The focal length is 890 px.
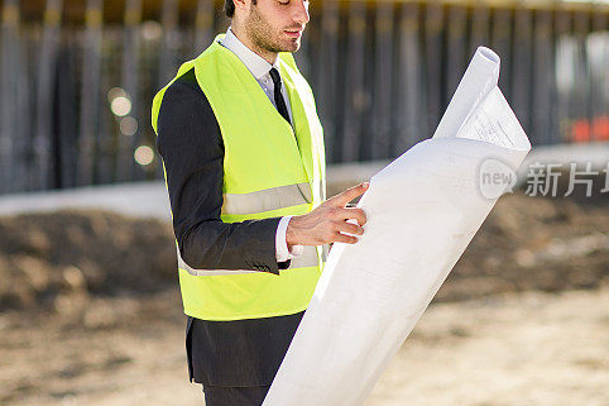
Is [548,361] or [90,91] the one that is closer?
[548,361]

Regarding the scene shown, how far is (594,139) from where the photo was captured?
2238 cm

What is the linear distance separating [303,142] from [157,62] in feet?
43.8

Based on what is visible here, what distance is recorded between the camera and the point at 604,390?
5.48 m

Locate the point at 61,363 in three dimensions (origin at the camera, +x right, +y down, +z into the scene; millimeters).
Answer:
(-1988, 1311, 7207)

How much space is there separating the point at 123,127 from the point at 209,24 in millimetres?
2274

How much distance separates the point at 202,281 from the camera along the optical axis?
2029mm

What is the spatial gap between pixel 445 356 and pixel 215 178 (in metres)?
5.18

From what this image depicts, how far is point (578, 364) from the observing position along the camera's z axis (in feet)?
20.4

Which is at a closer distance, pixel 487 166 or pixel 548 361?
pixel 487 166

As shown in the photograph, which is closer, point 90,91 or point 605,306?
point 605,306

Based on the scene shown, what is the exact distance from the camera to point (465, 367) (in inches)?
251

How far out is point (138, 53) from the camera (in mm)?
14854

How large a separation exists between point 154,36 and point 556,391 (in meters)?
11.2

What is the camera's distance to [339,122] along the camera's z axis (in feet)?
59.4

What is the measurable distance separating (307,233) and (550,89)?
2094 centimetres

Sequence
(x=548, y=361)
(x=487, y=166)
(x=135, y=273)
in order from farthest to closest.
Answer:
(x=135, y=273) > (x=548, y=361) > (x=487, y=166)

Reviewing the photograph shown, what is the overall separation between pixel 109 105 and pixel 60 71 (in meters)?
0.98

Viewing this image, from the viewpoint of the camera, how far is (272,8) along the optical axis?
2.01 metres

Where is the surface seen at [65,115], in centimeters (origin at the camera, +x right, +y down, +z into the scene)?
(-396, -144, 1447)

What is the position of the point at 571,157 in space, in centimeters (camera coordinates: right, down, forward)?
(548, -94, 1861)

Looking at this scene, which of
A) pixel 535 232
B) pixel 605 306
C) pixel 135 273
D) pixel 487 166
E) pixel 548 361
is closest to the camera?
pixel 487 166

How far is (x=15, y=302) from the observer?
29.7 feet
